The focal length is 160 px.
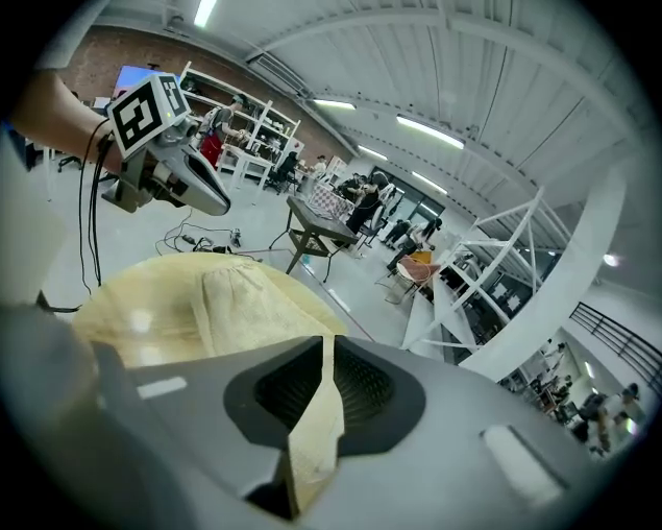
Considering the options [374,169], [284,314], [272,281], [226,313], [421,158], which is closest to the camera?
[226,313]

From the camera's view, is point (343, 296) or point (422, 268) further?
point (422, 268)

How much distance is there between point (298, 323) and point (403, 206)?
609.9cm

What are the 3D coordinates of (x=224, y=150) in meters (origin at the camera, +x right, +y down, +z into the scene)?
(-1.831, -1.944, 2.018)

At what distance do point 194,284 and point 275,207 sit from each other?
3111 mm

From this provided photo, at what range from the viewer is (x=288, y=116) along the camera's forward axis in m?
3.32

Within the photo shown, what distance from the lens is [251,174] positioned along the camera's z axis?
370.9 cm

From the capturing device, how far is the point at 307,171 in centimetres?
498.0

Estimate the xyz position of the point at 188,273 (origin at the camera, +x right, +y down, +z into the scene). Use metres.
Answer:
(-0.302, 0.022, 0.267)

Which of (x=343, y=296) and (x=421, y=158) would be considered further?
(x=421, y=158)

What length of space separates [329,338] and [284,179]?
4.40m

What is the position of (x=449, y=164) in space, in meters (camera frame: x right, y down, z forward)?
(2.833, -2.361, 2.807)

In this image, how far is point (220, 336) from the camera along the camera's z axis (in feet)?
0.74

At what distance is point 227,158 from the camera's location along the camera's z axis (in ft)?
10.15

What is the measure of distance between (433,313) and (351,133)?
5757 mm

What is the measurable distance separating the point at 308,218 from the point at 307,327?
3.373 feet

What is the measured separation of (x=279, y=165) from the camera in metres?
3.86

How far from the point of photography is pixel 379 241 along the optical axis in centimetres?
569.3

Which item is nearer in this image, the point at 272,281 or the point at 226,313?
the point at 226,313

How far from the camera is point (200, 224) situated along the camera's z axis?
4.544 ft

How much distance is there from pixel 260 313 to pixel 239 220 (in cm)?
204.2

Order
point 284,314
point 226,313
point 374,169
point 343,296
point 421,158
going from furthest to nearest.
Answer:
point 374,169, point 421,158, point 343,296, point 284,314, point 226,313

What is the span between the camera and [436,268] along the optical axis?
107.55 inches
